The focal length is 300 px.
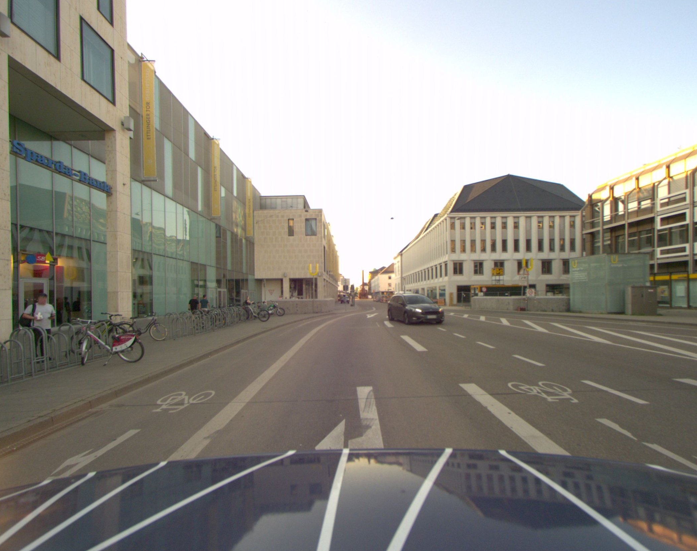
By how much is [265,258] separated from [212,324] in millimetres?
30757

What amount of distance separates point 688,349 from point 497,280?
3809 cm

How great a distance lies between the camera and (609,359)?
6.63 m

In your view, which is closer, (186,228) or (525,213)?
(186,228)

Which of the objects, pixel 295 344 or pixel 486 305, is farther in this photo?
pixel 486 305

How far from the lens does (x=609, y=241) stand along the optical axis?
32372 millimetres

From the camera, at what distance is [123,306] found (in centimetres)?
1386

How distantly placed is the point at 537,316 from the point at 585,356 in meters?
14.4

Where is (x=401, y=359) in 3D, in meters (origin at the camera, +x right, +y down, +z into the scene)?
(1.30, 2.08, 7.44)

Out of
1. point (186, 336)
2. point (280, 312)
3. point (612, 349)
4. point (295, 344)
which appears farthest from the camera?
point (280, 312)

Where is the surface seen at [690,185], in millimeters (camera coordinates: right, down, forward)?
(25950, -6736, 23923)

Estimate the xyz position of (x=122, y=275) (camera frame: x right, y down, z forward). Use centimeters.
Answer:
(-1041, 3, 1390)

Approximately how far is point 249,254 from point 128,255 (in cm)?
2706

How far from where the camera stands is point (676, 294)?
2564 cm

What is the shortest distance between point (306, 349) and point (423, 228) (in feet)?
213

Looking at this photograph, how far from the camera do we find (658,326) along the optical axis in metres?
13.8

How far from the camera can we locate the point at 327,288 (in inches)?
1919

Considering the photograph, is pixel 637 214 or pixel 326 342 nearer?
pixel 326 342

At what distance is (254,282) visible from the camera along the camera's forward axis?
47.0m

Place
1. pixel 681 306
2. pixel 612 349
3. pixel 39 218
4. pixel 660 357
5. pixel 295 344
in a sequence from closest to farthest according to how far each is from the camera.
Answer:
pixel 660 357 < pixel 612 349 < pixel 295 344 < pixel 39 218 < pixel 681 306

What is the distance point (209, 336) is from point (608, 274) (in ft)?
80.7

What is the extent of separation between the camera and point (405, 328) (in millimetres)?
13577

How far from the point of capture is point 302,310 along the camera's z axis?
2608 cm
